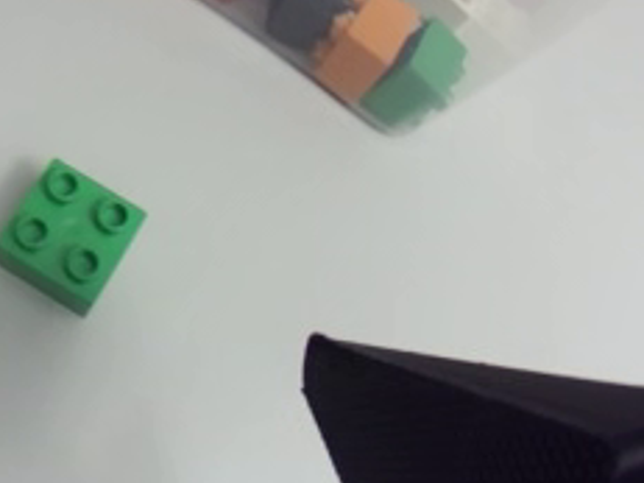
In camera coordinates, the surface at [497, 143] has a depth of 29 cm.
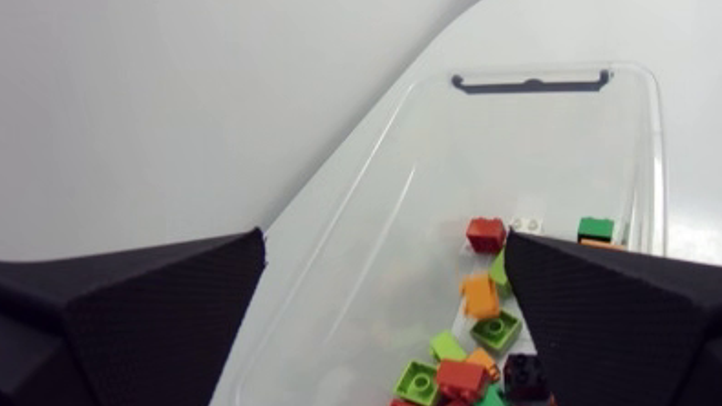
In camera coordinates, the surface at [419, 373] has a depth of 31 cm.
